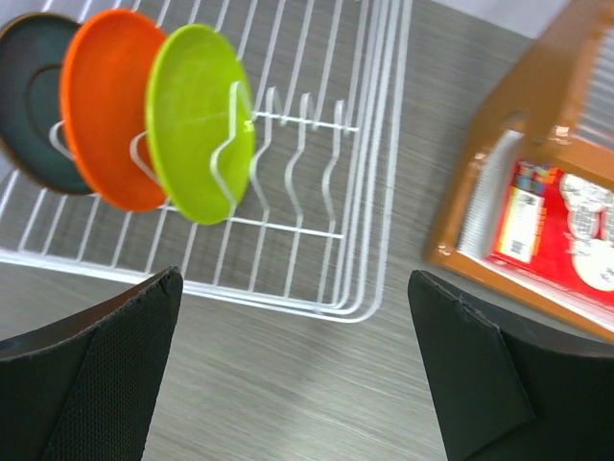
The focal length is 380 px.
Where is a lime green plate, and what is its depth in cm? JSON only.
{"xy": [197, 69], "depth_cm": 27.8}
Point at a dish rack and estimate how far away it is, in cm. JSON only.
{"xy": [301, 249], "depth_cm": 35.4}
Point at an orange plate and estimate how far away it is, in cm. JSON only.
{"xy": [111, 52], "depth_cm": 26.5}
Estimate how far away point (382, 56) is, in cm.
41.8
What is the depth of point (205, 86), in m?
0.292
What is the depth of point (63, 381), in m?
0.074
